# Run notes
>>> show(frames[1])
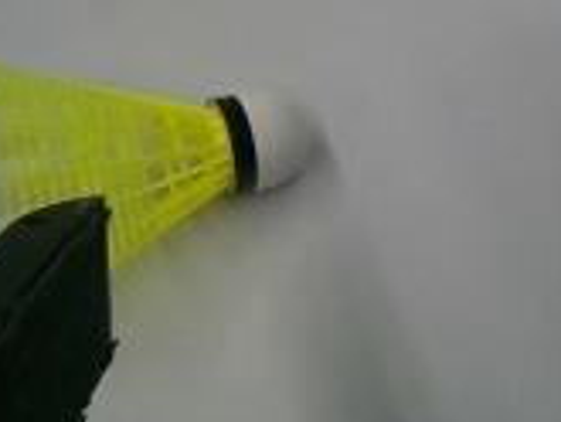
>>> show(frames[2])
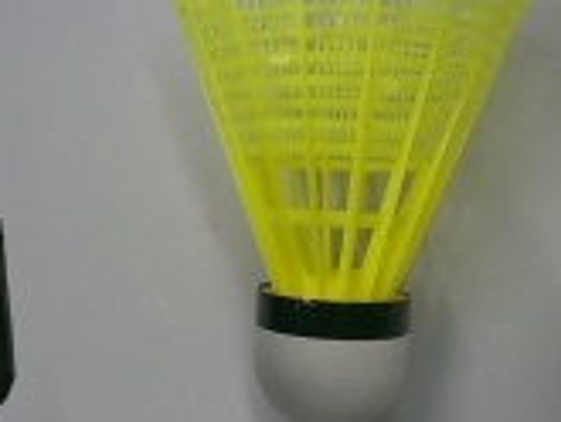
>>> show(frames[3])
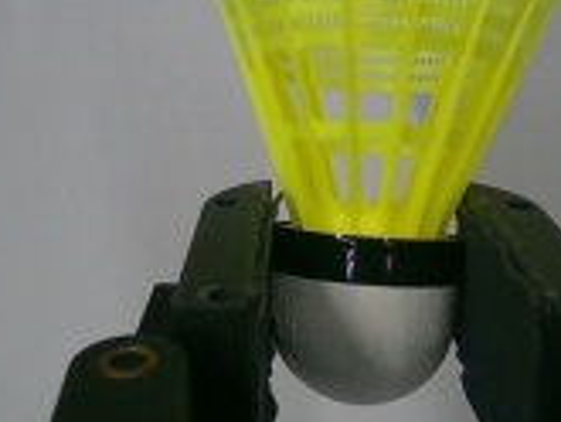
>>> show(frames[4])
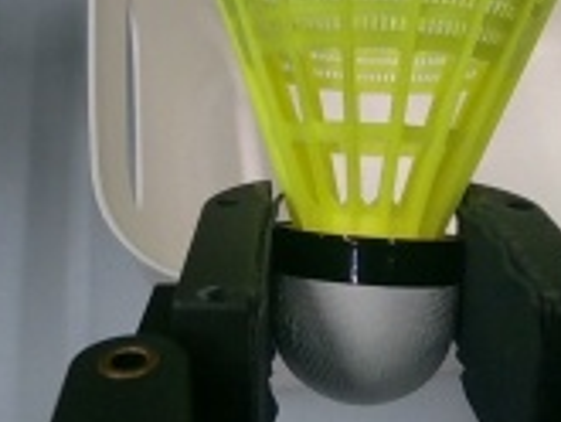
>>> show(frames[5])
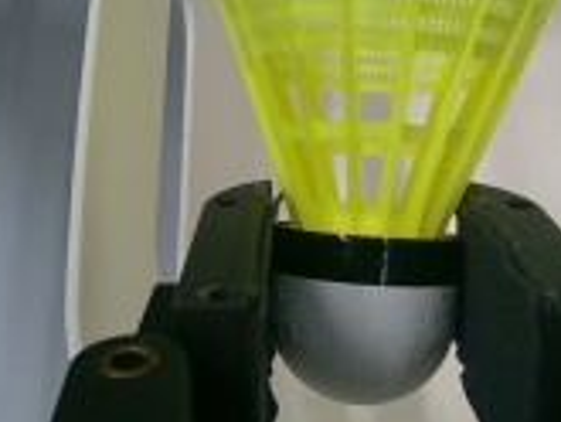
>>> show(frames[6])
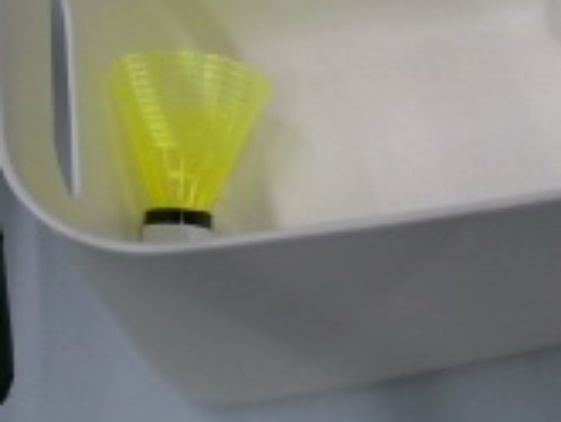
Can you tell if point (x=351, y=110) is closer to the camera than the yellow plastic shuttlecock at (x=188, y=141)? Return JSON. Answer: {"estimate": false}
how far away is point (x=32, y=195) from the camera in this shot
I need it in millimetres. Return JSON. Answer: {"estimate_mm": 146}
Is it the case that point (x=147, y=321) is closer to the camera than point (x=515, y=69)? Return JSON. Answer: {"estimate": true}
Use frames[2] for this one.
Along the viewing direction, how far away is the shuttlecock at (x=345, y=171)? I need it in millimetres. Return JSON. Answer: {"estimate_mm": 122}
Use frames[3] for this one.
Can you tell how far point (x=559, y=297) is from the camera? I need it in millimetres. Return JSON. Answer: {"estimate_mm": 72}
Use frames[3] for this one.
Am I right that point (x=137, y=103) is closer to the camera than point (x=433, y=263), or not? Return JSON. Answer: {"estimate": false}
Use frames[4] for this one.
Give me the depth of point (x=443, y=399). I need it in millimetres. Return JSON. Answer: {"estimate_mm": 310}
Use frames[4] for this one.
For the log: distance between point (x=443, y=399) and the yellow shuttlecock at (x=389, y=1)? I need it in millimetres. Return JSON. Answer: {"estimate_mm": 256}
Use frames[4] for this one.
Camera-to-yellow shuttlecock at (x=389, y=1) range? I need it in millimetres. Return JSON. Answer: {"estimate_mm": 82}
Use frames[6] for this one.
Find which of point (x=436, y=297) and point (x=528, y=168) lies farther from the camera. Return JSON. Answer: {"estimate": "point (x=528, y=168)"}
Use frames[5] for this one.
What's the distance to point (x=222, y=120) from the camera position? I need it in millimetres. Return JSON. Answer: {"estimate_mm": 199}
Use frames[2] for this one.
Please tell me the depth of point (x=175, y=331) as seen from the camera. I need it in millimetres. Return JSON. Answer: {"estimate_mm": 150}
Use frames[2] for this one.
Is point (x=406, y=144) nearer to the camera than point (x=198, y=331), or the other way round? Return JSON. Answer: {"estimate": "point (x=406, y=144)"}
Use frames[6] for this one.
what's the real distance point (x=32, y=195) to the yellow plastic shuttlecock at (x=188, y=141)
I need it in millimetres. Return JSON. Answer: {"estimate_mm": 131}
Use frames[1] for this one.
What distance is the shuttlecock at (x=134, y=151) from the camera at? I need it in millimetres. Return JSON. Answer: {"estimate_mm": 181}
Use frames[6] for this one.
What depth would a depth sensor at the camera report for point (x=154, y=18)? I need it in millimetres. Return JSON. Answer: {"estimate_mm": 302}
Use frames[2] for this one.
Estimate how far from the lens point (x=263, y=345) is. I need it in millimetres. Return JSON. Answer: {"estimate_mm": 127}
